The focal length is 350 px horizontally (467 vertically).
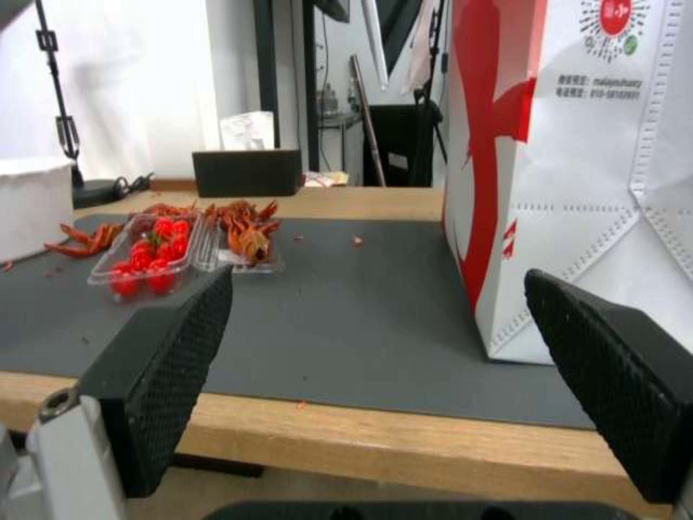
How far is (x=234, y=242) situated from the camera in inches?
18.13

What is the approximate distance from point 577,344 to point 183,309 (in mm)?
108

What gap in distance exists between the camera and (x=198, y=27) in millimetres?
817

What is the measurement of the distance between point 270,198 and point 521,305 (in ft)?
2.011

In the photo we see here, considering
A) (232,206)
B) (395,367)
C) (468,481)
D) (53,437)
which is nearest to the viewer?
(53,437)

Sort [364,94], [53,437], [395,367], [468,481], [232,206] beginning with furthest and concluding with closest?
[364,94] → [232,206] → [395,367] → [468,481] → [53,437]

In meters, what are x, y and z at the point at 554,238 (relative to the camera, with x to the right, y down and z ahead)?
(0.146, -0.011, 0.246)

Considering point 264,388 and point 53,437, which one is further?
point 264,388

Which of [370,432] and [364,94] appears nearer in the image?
[370,432]

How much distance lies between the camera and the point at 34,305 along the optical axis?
388mm

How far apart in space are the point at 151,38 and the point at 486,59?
33.41 inches

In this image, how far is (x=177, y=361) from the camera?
88 mm

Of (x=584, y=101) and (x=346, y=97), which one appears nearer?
(x=584, y=101)

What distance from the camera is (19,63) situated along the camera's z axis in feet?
2.943

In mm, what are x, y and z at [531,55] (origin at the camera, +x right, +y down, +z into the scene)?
(117, -97, 221)

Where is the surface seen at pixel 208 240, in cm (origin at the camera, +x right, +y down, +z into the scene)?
(-20.0, -2.1, 50.3)

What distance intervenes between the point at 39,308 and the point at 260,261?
0.789 feet

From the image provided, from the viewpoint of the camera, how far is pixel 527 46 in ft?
0.732

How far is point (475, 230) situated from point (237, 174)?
0.596 m

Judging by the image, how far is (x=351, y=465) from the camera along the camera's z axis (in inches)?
8.57

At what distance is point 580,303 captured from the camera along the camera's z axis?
0.095m

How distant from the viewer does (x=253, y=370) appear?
28.3 centimetres

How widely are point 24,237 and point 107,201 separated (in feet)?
1.028
